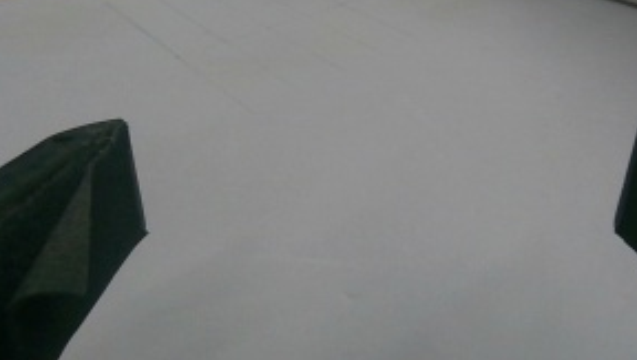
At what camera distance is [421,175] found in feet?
0.645

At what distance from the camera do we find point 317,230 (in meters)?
0.175

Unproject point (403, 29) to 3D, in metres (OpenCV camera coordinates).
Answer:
(0.054, -0.096, 0.300)

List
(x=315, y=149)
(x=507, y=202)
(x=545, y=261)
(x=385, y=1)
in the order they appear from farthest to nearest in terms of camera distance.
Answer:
(x=385, y=1) > (x=315, y=149) > (x=507, y=202) > (x=545, y=261)

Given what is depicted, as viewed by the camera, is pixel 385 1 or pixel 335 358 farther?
pixel 385 1

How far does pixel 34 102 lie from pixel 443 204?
19.9 centimetres

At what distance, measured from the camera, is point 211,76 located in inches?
10.14

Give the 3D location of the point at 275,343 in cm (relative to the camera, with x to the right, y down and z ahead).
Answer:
(-1.2, 4.8, 14.3)

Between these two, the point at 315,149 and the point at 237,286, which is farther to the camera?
the point at 315,149

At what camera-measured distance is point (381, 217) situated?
179 millimetres

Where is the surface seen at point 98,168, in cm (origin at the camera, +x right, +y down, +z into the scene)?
(-3.4, -0.2, 7.6)

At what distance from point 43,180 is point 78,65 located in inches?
9.02

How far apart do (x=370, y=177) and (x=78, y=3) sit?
25.7 cm

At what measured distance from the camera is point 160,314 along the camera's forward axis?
0.151 metres

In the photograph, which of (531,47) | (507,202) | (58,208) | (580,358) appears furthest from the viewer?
(531,47)

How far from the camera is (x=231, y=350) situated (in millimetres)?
142

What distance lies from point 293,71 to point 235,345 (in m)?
0.160

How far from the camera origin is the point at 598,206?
182 millimetres

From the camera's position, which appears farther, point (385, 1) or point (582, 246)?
point (385, 1)

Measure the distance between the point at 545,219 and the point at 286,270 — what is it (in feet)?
0.325

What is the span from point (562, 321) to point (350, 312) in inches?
2.61

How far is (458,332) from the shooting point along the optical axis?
0.144 meters

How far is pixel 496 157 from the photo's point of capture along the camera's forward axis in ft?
0.672
